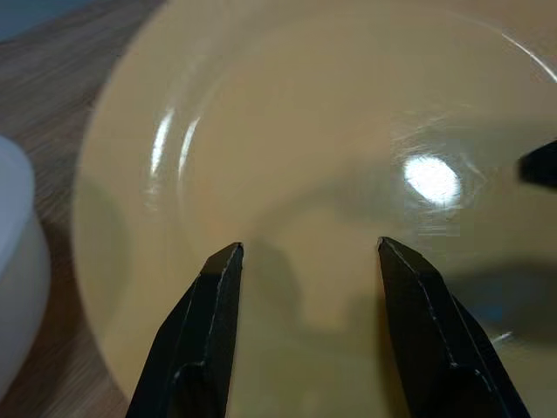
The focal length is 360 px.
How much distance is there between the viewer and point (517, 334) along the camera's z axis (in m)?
0.095

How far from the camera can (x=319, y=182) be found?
121 millimetres

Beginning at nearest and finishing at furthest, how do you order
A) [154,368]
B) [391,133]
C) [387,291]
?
[154,368]
[387,291]
[391,133]

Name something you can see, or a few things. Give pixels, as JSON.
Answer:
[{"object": "white bowl", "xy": [12, 279]}]

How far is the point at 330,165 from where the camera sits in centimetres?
12.2

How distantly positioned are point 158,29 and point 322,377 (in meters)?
0.142

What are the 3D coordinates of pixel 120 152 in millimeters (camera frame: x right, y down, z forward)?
(-59, -21, 132)

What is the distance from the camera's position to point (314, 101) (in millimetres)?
131

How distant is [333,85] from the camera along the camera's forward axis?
13.1 centimetres

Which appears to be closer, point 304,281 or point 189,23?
point 304,281

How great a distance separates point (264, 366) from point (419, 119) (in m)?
0.094

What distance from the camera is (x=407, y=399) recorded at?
0.266 ft

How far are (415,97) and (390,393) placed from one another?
9.5 cm

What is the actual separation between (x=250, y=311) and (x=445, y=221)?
6.7 cm

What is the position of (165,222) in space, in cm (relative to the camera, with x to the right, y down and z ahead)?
(-3.9, 0.5, 12.4)

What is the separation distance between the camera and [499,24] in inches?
4.88

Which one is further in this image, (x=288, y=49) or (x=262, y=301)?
(x=288, y=49)

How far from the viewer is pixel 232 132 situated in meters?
0.134
